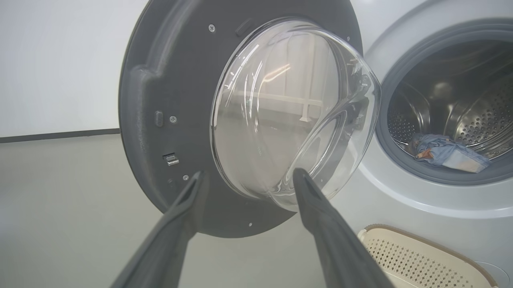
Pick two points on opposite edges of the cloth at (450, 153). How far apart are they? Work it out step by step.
Real size ≈ 6.4 cm
Edge pixels: (448, 167), (452, 140)
Size in pixels = √((452 - 448)² + (167 - 140)²) = 27 px
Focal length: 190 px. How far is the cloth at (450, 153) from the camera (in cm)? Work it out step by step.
Distance from the camera = focal length · real size / size in pixels = 190 · 6.4 / 27 = 45.0 cm
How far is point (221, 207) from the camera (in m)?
0.27
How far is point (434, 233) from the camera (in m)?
0.45
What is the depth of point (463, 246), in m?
0.42
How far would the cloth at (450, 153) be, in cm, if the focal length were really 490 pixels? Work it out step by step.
Distance from the camera = focal length · real size / size in pixels = 490 · 6.4 / 27 = 116.1 cm
